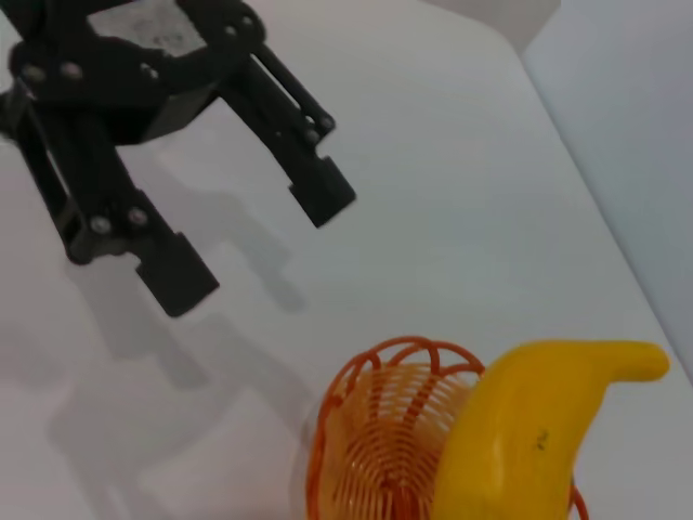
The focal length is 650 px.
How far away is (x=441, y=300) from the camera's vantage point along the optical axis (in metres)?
0.351

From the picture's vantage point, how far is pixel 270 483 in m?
0.250

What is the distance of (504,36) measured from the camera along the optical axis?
0.594 meters

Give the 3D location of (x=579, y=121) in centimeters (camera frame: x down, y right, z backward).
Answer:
(-11.1, 18.1, -52.8)

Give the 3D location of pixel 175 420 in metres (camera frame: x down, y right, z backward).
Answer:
(0.060, -0.067, -0.249)

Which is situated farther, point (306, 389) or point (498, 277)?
point (498, 277)

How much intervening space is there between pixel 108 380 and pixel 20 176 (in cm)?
10.3

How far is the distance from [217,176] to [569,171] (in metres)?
0.283

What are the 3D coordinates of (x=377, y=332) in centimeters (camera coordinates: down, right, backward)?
(3.4, 1.2, -31.8)

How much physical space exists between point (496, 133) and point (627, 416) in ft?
0.723

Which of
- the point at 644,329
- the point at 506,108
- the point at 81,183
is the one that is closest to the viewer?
the point at 81,183

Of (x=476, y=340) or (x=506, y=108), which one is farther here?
(x=506, y=108)

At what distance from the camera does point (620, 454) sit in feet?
1.116

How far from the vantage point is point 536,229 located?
1.411 feet

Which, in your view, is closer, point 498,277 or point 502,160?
point 498,277

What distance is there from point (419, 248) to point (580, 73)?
263 mm

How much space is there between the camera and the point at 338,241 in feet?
1.129

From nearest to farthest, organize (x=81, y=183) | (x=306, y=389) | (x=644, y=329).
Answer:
(x=81, y=183), (x=306, y=389), (x=644, y=329)

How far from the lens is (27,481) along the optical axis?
21.6cm

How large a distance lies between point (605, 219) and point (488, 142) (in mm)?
106

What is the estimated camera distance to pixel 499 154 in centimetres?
46.7

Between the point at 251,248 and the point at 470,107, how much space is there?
0.246m

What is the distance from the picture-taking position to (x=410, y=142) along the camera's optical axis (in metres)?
0.428
